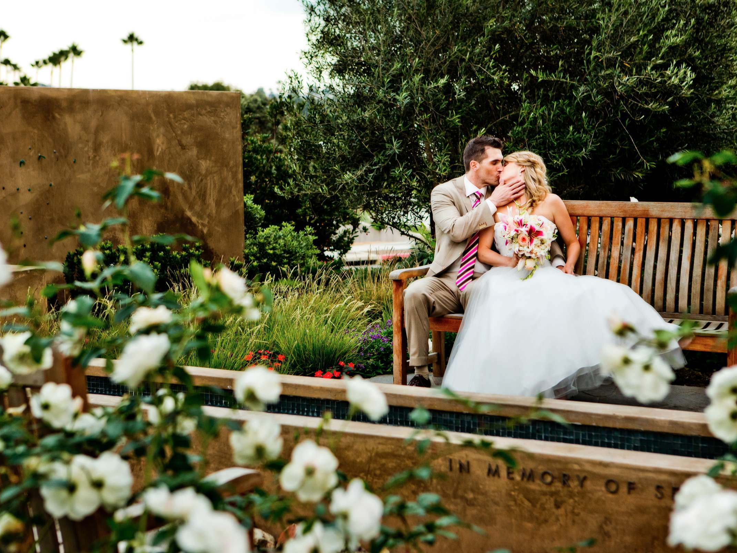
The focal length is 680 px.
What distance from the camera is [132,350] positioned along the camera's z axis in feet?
3.97

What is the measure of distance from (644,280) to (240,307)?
10.9 ft

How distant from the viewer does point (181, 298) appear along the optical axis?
16.5 feet

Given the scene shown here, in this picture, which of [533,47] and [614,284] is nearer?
[614,284]

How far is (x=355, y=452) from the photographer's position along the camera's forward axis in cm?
231

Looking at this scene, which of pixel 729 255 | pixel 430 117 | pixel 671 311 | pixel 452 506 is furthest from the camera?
pixel 430 117

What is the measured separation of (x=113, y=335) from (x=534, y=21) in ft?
16.1

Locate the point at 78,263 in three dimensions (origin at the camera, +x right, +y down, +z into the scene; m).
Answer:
(-2.77, -0.13, 6.50)

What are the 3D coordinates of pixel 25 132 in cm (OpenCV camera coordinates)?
(-364, -152, 720)

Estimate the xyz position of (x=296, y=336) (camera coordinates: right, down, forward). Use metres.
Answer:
(-0.46, 0.38, 4.37)

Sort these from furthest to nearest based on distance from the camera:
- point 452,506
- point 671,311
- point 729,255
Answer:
point 671,311
point 452,506
point 729,255

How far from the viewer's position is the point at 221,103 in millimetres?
7960

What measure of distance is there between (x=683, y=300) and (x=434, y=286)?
1.46 metres

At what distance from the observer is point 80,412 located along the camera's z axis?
57.0 inches

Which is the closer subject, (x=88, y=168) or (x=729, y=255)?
(x=729, y=255)

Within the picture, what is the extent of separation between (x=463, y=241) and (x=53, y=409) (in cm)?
326

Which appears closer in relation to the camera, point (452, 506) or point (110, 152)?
point (452, 506)

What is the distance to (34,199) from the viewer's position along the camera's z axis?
7.28 metres

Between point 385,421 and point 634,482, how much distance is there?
0.98 meters

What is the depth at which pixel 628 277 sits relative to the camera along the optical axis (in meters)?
4.21

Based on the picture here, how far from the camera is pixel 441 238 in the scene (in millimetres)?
4374

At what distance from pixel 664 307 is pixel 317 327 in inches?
84.3

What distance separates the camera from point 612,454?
2064mm
